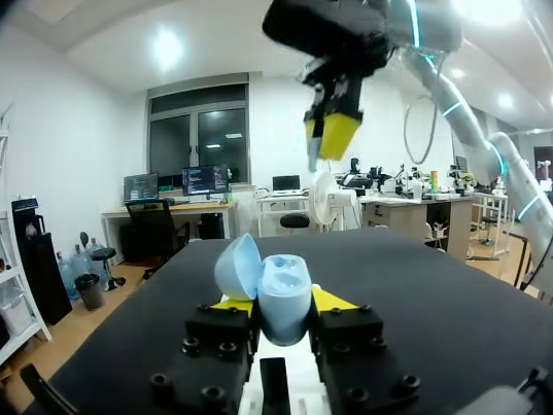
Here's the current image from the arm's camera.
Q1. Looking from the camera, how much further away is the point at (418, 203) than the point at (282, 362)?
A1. 4.1 ft.

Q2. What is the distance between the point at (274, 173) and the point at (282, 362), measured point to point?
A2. 8.9 ft.

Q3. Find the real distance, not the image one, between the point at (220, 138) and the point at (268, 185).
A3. 3.1 ft.

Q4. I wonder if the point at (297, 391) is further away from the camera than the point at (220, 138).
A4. No.

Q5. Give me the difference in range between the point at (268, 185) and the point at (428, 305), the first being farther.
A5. 8.4 ft.

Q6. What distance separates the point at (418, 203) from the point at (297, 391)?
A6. 5.5 ft.

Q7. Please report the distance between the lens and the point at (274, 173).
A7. 9.2 ft.

